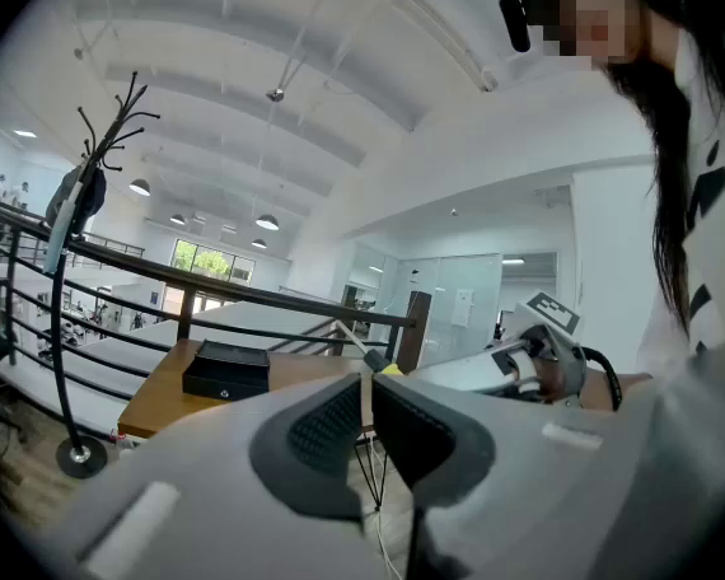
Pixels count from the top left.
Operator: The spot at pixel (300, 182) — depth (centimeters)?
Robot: About 391 centimeters
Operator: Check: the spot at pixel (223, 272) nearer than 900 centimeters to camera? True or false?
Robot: True
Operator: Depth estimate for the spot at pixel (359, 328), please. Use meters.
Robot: About 5.10 meters
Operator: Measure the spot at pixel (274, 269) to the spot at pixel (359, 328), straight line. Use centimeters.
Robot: About 340 centimeters
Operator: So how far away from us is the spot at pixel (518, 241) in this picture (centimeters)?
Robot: About 247 centimeters
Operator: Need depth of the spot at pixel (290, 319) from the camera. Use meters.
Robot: About 2.42 meters
